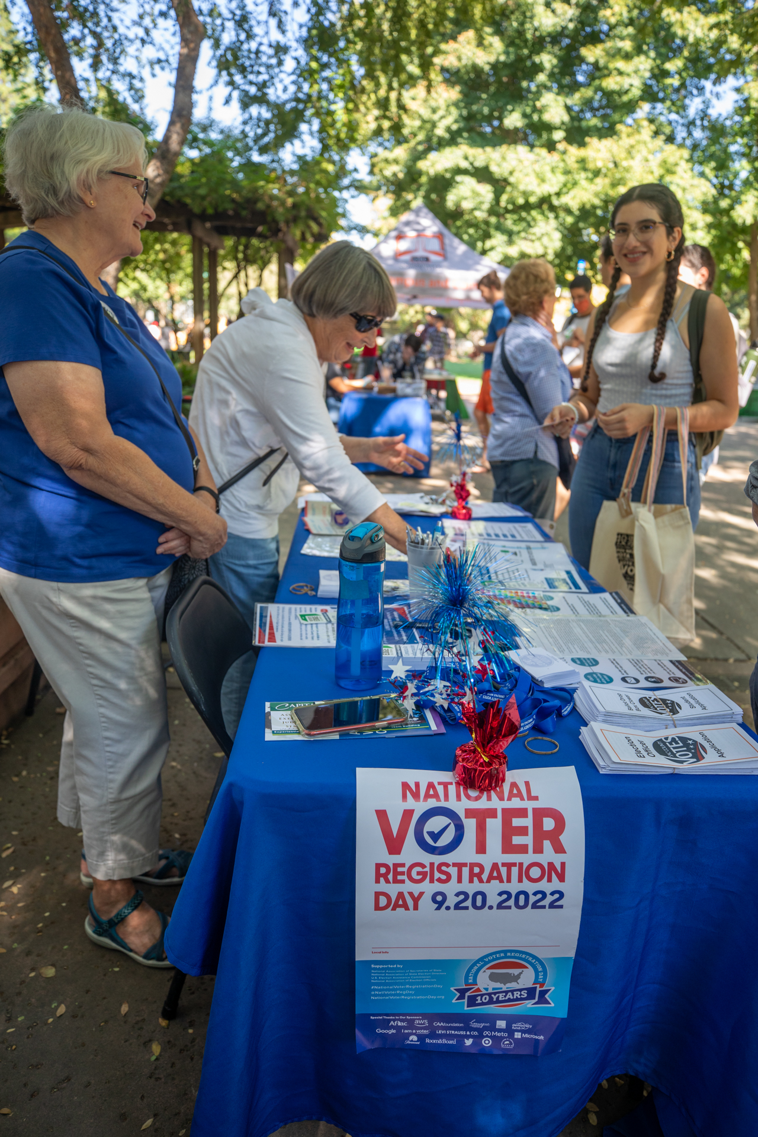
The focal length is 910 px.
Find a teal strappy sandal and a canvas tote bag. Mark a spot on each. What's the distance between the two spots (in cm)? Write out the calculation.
Teal strappy sandal: at (161, 872), depth ≈ 197.2 cm
Canvas tote bag: at (649, 539), depth ≈ 205.8 cm
Gap across the image ≈ 130.1 cm
Depth gap = 205.8 − 197.2 = 8.6 cm
Distance = √(gap across the image² + depth gap²) = √(130.1² + 8.6²) = 130.4 cm
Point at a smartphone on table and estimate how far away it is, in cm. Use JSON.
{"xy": [348, 715], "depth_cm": 133.6}
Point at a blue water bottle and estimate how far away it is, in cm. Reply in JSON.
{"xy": [359, 607], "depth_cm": 139.4}
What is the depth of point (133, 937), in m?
1.79
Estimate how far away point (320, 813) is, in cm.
121.1
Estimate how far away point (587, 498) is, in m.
2.36
